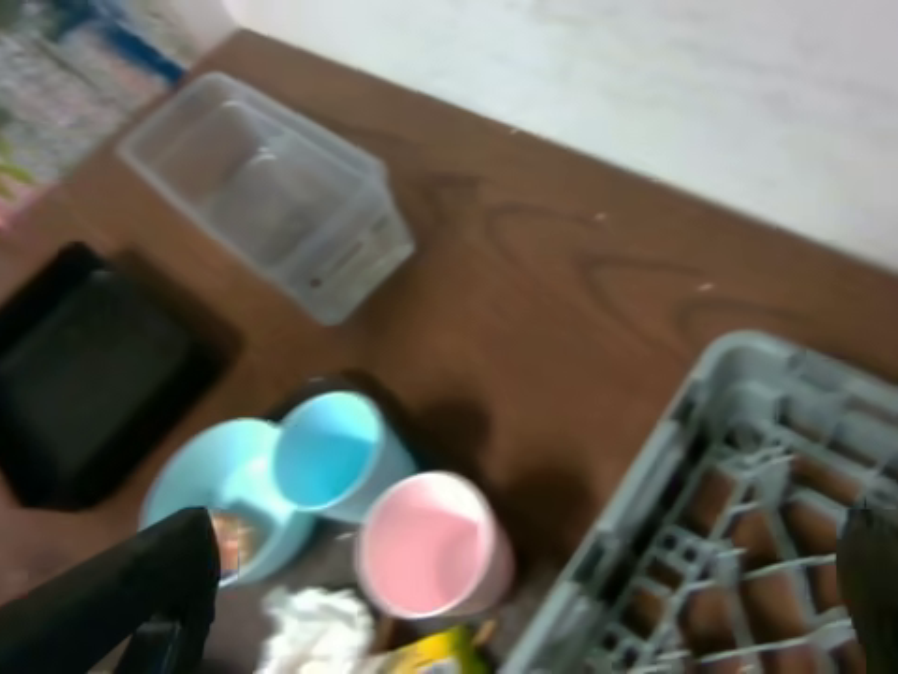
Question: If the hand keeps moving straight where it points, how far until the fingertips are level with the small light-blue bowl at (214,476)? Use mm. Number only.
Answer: 303

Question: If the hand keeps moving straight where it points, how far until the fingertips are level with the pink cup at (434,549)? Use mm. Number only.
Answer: 211

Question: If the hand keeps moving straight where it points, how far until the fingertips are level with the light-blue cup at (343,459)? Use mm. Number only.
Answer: 260

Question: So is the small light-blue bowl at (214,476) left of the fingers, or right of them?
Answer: left

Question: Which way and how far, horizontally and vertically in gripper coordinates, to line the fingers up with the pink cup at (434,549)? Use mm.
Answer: left by 60, then down by 203

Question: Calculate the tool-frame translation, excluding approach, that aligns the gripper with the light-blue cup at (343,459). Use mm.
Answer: left by 127, then down by 173

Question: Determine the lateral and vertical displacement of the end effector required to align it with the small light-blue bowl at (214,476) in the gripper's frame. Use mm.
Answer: left by 246, then down by 221

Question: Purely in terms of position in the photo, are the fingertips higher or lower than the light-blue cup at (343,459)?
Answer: lower

